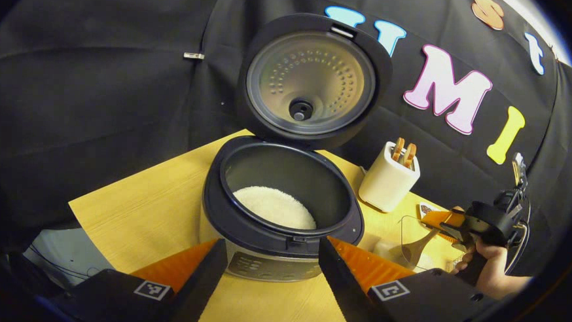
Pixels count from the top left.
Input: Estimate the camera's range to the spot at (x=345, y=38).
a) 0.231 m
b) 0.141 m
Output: a
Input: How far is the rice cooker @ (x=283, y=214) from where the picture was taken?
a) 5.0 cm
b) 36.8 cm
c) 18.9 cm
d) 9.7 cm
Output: b
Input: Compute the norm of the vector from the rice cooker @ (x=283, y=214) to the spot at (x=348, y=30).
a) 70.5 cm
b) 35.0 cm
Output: b
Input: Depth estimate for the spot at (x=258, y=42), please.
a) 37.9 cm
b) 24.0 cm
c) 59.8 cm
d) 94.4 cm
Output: b
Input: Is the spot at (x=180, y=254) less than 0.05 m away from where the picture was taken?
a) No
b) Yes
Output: a
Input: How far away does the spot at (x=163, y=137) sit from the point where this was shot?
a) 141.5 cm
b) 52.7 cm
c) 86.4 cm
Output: c
